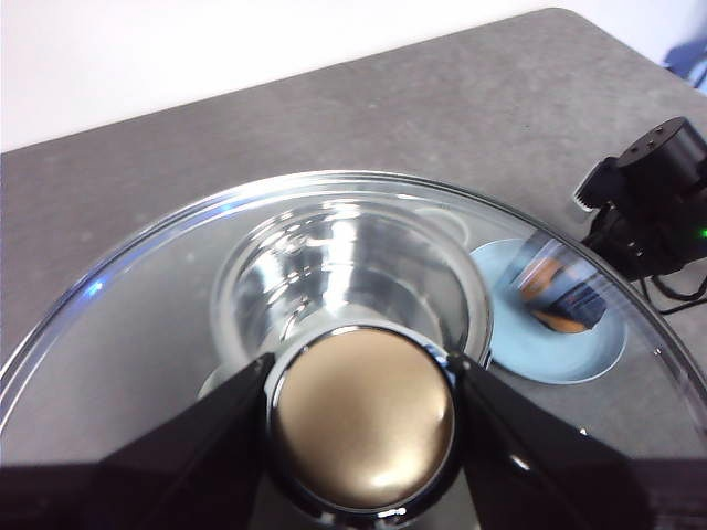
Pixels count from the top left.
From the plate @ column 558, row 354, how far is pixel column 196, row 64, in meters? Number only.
0.644
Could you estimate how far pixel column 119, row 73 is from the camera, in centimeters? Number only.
70.0
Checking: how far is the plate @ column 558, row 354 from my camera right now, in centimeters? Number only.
55.7
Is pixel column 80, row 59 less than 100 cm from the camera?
yes
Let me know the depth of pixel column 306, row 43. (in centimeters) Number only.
83.3
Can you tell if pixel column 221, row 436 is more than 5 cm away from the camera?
yes
